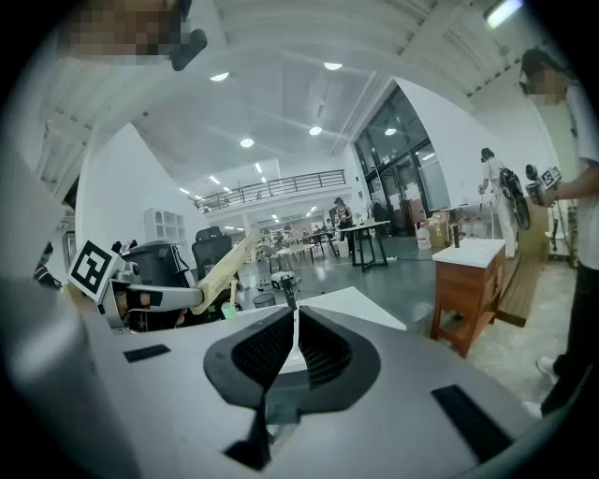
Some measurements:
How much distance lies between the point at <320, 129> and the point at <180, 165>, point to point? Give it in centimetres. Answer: 617.0
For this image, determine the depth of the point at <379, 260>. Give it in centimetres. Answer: 249.0
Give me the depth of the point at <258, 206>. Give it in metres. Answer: 6.193
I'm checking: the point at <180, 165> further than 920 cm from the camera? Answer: no
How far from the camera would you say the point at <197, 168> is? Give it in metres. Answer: 5.241
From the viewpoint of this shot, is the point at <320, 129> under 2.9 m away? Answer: no
